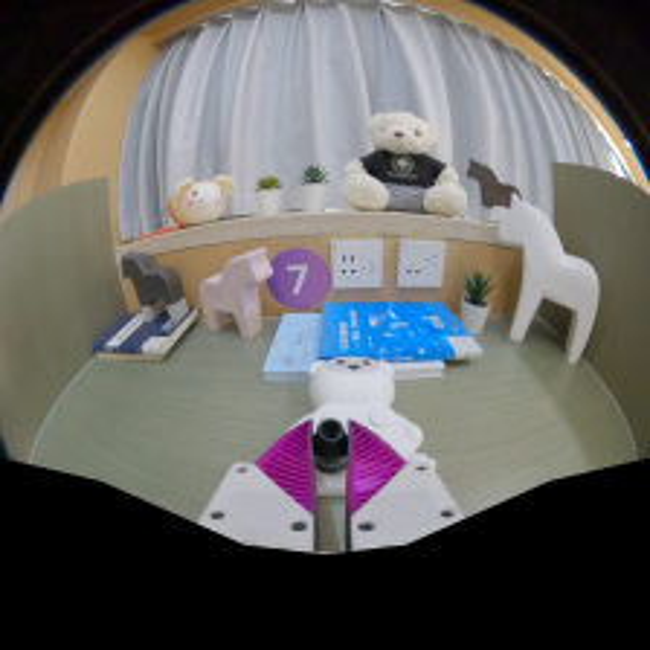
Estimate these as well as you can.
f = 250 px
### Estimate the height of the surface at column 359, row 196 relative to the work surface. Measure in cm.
Its height is 22.3 centimetres.

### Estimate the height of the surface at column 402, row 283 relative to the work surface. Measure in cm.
Its height is 7.1 centimetres.

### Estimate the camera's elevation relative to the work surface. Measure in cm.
The camera is at 21.9 centimetres.

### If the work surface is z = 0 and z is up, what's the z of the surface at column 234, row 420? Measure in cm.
Its height is 0.0 centimetres.

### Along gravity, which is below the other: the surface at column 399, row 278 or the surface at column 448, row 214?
The surface at column 399, row 278 is lower.

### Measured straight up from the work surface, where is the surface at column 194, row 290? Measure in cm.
Its height is 6.8 centimetres.

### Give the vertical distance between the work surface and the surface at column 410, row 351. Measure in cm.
It's 2.8 centimetres up.

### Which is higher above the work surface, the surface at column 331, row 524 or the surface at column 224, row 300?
It's the surface at column 224, row 300.

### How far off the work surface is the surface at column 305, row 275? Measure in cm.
It's 8.5 centimetres up.

